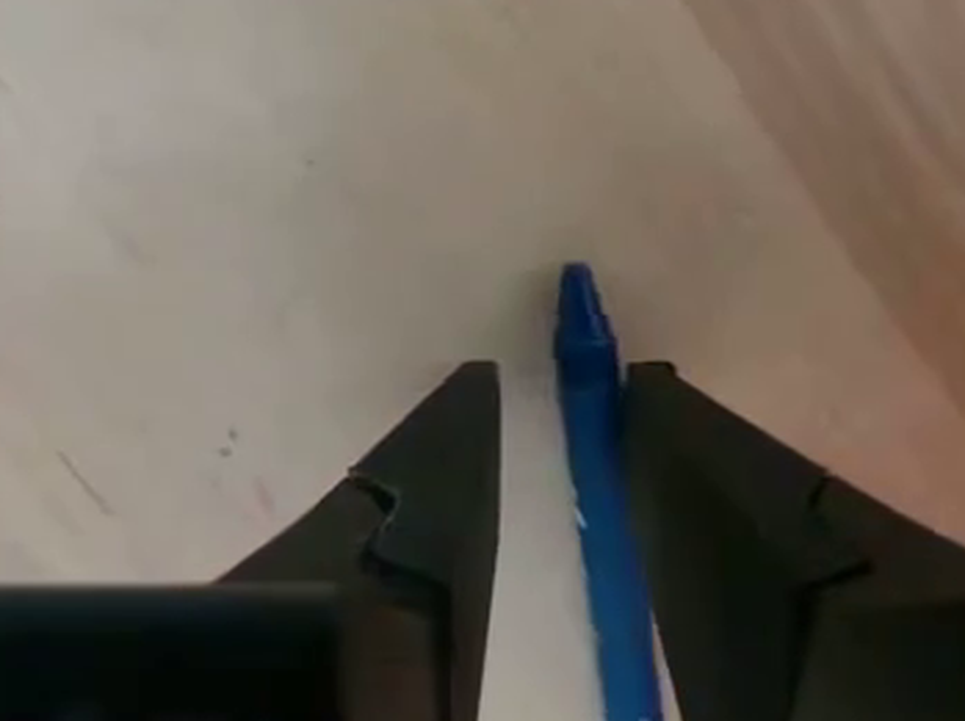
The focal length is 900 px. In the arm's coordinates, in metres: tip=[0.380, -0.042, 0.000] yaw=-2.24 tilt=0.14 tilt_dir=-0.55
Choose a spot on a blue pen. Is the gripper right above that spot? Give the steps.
Blue pen: at (587, 363)
Going straight down, the gripper lands at: (572, 397)
Offset right in the image ≈ 0.001 m
Offset up in the image ≈ 0.005 m
Image right, in the arm's axes = (cos(yaw), sin(yaw)) = (cos(-2.24), sin(-2.24)) = (-0.620, -0.784)
Image up, in the arm's axes = (-sin(yaw), cos(yaw)) = (0.784, -0.620)
Move = offset right * image right + offset up * image up = 0.001 * (-0.620, -0.784) + 0.005 * (0.784, -0.620) = (0.003, -0.004) m
Goal = tip + move = (0.380, -0.042) + (0.003, -0.004) = (0.383, -0.046) m
Length of the move = sqrt(0.003^2 + (-0.004)^2) = 0.005 m
Lined up (within 0.02 m)? 0.005 < 0.02, so yes
